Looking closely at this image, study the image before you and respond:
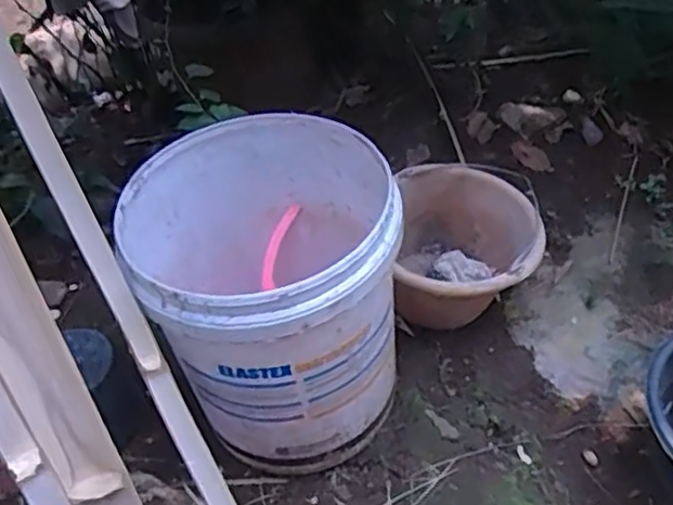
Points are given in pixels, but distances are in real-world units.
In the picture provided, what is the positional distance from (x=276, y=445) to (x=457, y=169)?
51.2cm

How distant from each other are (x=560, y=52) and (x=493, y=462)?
105.1 centimetres

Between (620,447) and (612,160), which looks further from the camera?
(612,160)

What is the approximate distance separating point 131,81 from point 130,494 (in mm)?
1284

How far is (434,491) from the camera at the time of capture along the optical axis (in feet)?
3.104

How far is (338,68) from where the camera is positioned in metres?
1.630

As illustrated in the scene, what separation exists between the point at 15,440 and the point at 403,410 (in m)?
0.515

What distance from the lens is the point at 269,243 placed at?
986 mm

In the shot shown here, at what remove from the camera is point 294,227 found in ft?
3.284

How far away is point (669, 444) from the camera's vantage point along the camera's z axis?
825 mm

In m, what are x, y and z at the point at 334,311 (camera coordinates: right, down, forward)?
(-0.002, 0.059, 0.727)

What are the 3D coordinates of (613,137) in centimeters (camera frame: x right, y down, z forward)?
(52.8, -21.9, 137.9)

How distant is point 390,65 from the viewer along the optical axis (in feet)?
5.349

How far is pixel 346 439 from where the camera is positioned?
92.7cm

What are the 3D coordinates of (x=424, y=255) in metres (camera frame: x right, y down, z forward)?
(0.145, 0.004, 1.199)

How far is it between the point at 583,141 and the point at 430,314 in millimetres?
561

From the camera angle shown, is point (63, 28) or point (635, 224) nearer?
point (635, 224)

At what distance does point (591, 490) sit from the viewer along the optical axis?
0.981 metres

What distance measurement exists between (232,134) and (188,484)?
0.457 meters

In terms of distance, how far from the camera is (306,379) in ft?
2.648

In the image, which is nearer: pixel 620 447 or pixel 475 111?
pixel 620 447

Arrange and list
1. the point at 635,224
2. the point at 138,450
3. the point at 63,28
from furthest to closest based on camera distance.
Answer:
the point at 63,28, the point at 635,224, the point at 138,450

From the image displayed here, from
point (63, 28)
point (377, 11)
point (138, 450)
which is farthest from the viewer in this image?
point (63, 28)
